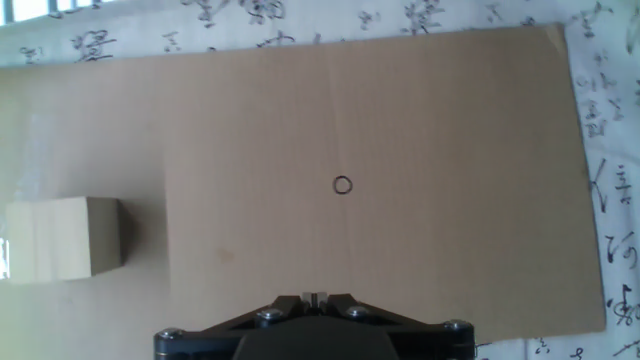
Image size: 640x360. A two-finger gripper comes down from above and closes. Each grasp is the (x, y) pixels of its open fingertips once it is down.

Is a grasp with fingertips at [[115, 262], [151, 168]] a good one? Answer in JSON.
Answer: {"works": false, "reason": "finger_hits_object"}

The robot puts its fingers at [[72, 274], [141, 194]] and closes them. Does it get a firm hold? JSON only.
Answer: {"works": false, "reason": "finger_hits_object"}

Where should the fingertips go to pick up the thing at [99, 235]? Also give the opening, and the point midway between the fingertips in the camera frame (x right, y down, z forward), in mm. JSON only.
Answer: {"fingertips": [[32, 287], [87, 186]], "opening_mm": 89, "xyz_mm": [-211, 49, 364]}

